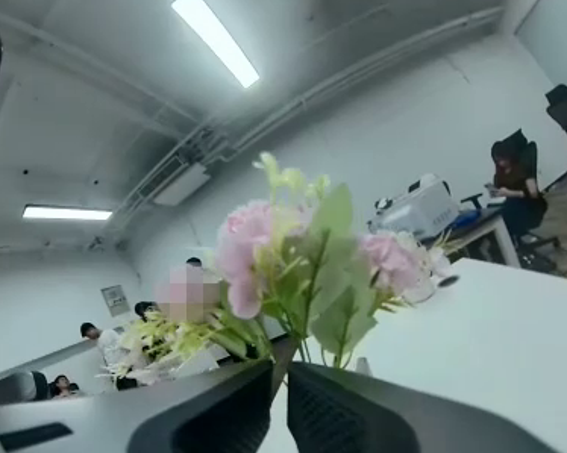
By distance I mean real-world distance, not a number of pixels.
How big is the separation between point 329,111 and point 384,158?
3.318 ft

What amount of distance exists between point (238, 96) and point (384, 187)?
2.048m

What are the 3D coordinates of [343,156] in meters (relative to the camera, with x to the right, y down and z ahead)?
(0.797, -0.939, 2.987)

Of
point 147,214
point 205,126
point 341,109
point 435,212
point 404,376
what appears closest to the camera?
point 404,376

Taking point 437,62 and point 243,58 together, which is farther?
point 437,62

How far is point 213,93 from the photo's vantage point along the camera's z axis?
2785 mm

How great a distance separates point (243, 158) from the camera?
3.440 meters

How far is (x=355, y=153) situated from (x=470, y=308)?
2.886 metres

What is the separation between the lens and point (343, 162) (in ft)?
9.800

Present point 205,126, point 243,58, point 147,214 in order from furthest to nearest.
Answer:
1. point 147,214
2. point 205,126
3. point 243,58

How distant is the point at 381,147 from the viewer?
9.330ft

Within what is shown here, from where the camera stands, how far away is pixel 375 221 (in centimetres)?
130.0

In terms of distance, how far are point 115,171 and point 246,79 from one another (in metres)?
2.234

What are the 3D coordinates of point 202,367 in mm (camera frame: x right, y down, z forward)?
(-390, 671, 944)

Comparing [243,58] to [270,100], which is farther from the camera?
[270,100]

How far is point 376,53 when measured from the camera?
7.798 ft

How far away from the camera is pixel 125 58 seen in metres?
1.717

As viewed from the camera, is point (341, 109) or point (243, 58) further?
point (341, 109)

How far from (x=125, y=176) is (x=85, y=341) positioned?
2507 mm

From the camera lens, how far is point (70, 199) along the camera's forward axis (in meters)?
2.527

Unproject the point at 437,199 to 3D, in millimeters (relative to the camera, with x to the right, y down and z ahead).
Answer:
(763, -147, 1026)

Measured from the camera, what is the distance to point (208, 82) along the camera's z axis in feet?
8.505

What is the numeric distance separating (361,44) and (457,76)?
4.718ft
